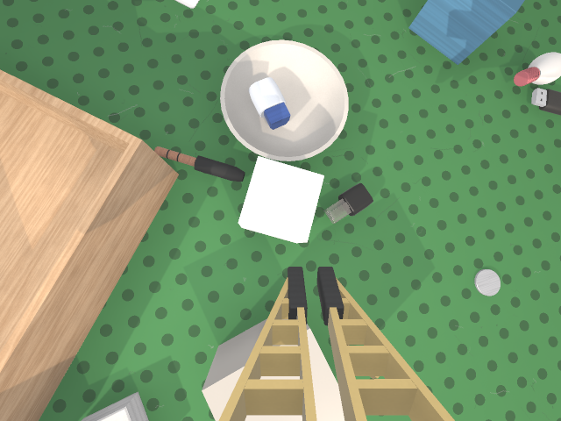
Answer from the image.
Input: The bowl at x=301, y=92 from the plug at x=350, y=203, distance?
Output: About 3.7 in.
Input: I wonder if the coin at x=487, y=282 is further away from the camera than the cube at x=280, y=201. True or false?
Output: True.
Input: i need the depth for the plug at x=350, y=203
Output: About 7.5 in.
